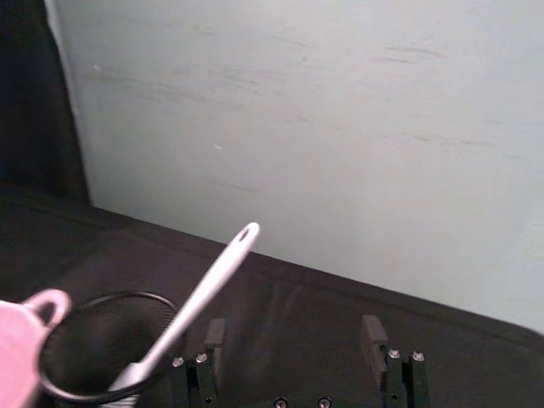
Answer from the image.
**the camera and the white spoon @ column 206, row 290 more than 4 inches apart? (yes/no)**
Yes

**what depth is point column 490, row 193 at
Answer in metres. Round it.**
0.64 metres

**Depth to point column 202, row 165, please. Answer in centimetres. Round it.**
82 centimetres

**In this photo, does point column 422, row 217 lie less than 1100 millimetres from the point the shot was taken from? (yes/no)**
Yes

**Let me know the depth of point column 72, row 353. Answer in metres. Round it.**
0.23 metres

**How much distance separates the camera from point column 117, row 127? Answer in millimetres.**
852 millimetres

